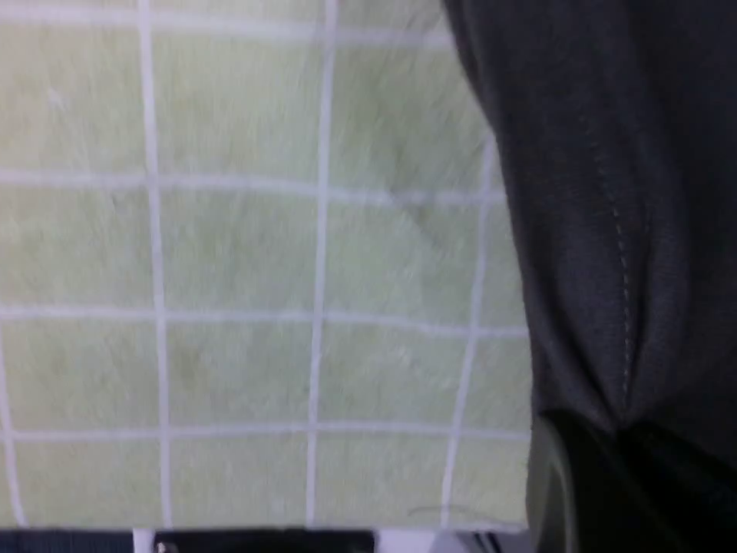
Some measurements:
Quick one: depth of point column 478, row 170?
21.0 centimeters

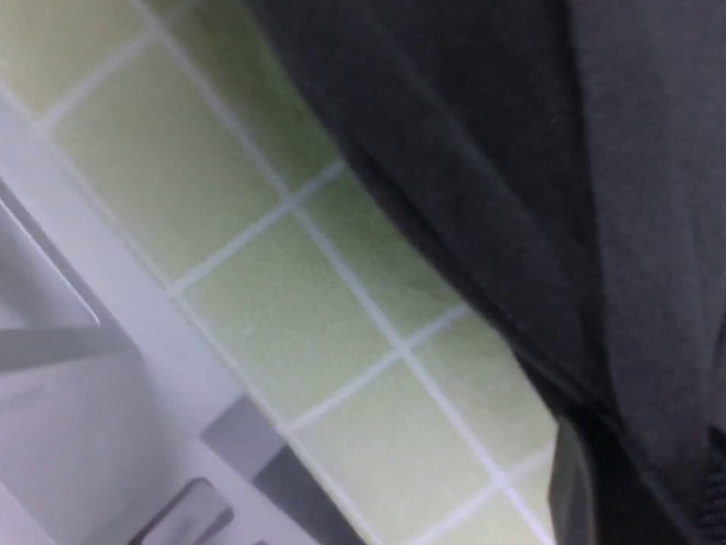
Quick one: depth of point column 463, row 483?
19.7 centimeters

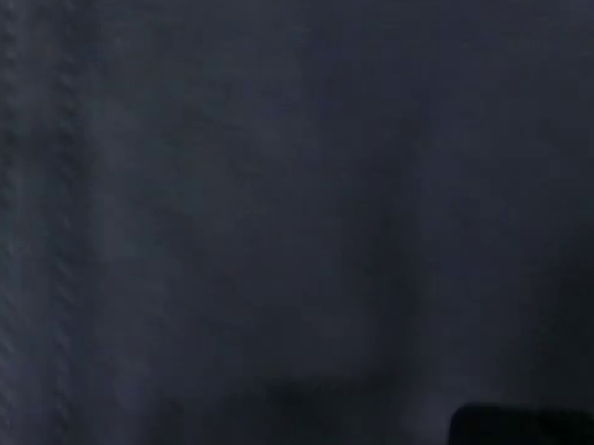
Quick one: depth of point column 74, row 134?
11.6 centimeters

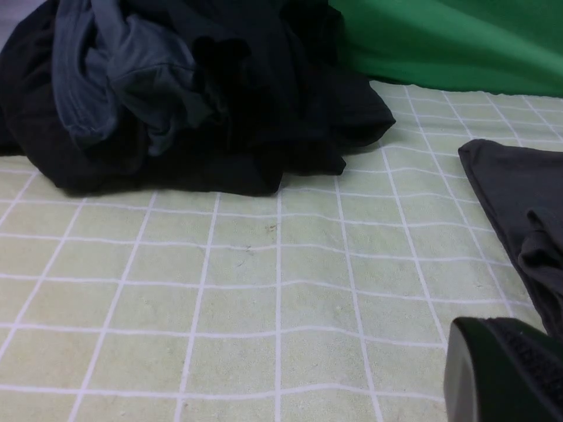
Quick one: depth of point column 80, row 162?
33.8 centimeters

